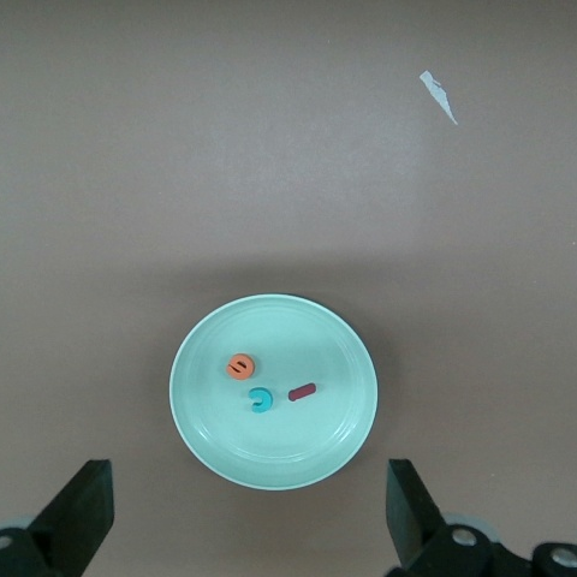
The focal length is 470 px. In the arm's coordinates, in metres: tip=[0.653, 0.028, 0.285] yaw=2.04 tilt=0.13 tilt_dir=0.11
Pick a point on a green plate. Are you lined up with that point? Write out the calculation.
Green plate: pixel (291, 445)
Spot straight below the gripper: (281, 300)
Offset right in the picture ≈ 0.007 m
Offset up in the picture ≈ -0.153 m
Picture right, in the arm's axes = (cos(yaw), sin(yaw)) = (cos(2.04), sin(2.04)) = (-0.452, 0.892)
Picture up, in the arm's axes = (-sin(yaw), cos(yaw)) = (-0.892, -0.452)
Move = offset right × picture right + offset up × picture up = 0.007 × (-0.452, 0.892) + (-0.153) × (-0.892, -0.452) = (0.133, 0.075) m
Target = tip + move = (0.653, 0.028) + (0.133, 0.075) = (0.786, 0.103) m
Distance to move = √(0.133² + 0.075²) = 0.153 m
Lined up (within 0.02 m)? 0.153 ≥ 0.02, so no
